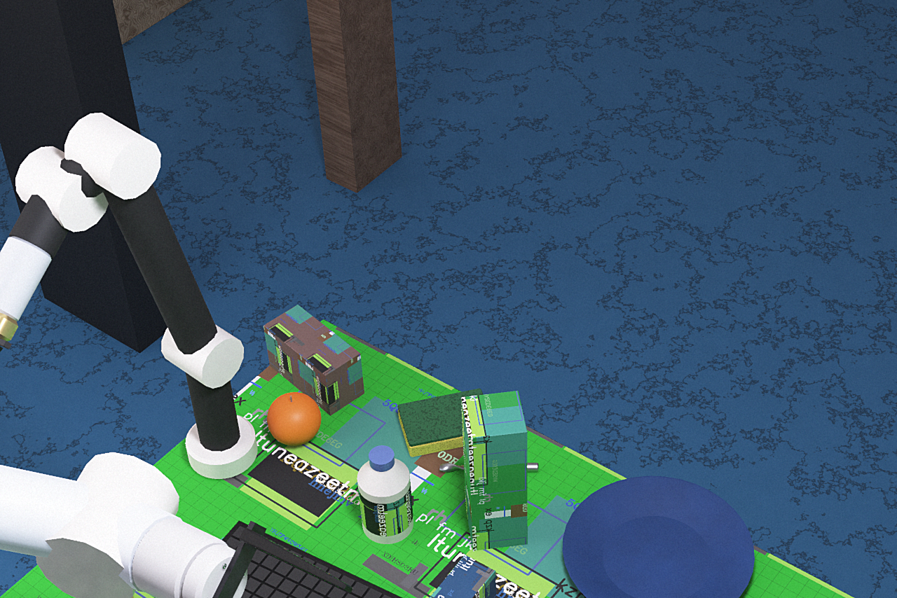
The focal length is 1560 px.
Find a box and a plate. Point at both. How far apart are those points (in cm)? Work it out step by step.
Box: pixel (495, 470), depth ~ 179.1 cm
Plate: pixel (657, 542), depth ~ 188.1 cm
Difference in the image plane ~ 22.0 cm
Depth difference = 188.1 - 179.1 = 9.0 cm
Straight-line distance = sqrt(difference in the image plane**2 + depth difference**2) = sqrt(22.0**2 + 9.0**2) = 23.8 cm
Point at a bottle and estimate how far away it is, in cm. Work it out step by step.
Location: (385, 497)
Opposite edges: (358, 497), (411, 492)
Size in the image = sqrt((411 - 358)**2 + (497 - 492)**2) = 53 px
Real size ~ 6.2 cm
Distance from the camera = focal length * real size / size in the image = 1560 * 6.2 / 53 = 182.5 cm
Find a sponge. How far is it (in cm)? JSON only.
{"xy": [434, 423], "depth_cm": 200.6}
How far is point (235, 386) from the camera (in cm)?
313.1
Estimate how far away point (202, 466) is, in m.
1.970
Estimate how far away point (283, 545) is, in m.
1.885
